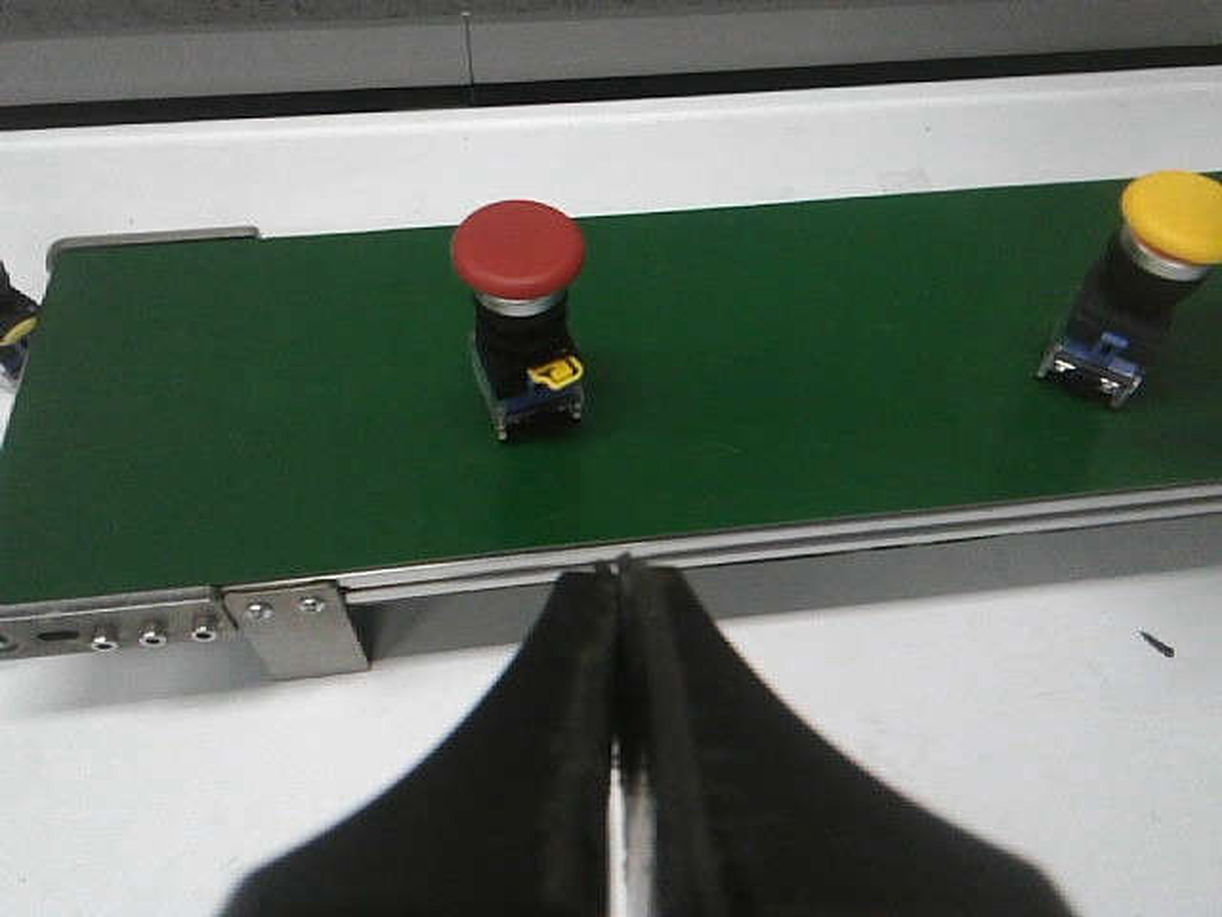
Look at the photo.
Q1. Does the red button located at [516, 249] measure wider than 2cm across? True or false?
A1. true

